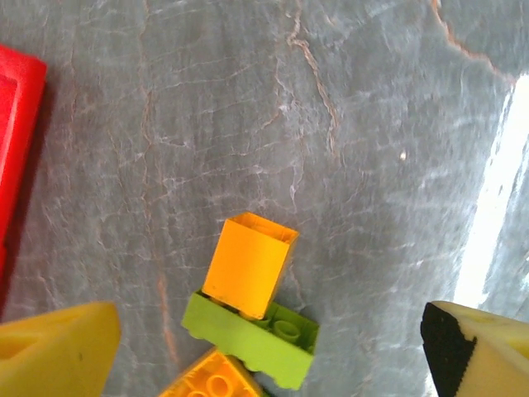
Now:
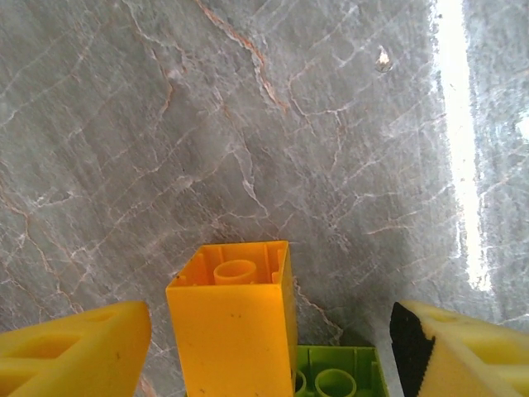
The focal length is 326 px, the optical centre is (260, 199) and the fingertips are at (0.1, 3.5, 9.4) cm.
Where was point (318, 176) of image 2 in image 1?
[336, 203]
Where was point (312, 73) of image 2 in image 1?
[360, 145]
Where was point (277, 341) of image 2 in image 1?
[271, 276]
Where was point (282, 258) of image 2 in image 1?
[292, 239]
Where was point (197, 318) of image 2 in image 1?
[234, 244]
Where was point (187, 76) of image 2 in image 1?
[289, 112]
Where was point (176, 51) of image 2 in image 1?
[290, 96]
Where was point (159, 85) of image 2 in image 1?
[271, 109]
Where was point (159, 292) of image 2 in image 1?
[204, 228]
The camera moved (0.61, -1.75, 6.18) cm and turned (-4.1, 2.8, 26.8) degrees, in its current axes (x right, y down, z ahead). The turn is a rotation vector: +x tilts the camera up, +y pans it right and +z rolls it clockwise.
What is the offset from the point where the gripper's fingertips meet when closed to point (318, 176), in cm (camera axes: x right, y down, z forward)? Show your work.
In image 1: (336, 203)
Lens distortion: small
With the camera's turn undone = (336, 203) rotated by (4.1, -2.8, -26.8) degrees = (309, 150)
Shift in y = 150 - 176 = -26 px
Pixels from centre = 150 - 199 = -49 px
Depth = (focal length × move down - pixels from centre × move ahead) / shift = (326 × (-1.75) - (-49) × 6.18) / (-26) = (-570.5 - (-302.82)) / (-26) = -267.68 / (-26) = 10.3 cm
Right of the camera = (x - centre x) × depth / focal length = (318 - 260) × 10.3 / 326 = 1.8 cm
Down from the camera = (y - centre y) × depth / focal length = (176 - 199) × 10.3 / 326 = -0.7 cm
Offset = (right, down, depth) - fingertips = (1.8, -0.7, 10.3) - (0.1, 3.5, 9.4) = (1.7, -4.2, 0.9) cm
Between the fingers? no
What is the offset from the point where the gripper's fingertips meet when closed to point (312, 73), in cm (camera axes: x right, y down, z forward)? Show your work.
In image 1: (360, 145)
Lens distortion: small
With the camera's turn undone = (360, 145) rotated by (4.1, -2.8, -26.8) degrees = (305, 86)
Shift in y = 86 - 73 = 13 px
Pixels from centre = 86 - 199 = -113 px
Depth = (focal length × move down - pixels from centre × move ahead) / shift = (326 × (-1.75) - (-113) × 6.18) / 13 = (-570.5 - (-698.34)) / 13 = 127.84 / 13 = 9.8 cm
Right of the camera = (x - centre x) × depth / focal length = (312 - 260) × 9.8 / 326 = 1.6 cm
Down from the camera = (y - centre y) × depth / focal length = (73 - 199) × 9.8 / 326 = -3.8 cm
Offset = (right, down, depth) - fingertips = (1.6, -3.8, 9.8) - (0.1, 3.5, 9.4) = (1.5, -7.3, 0.4) cm
Between the fingers? no
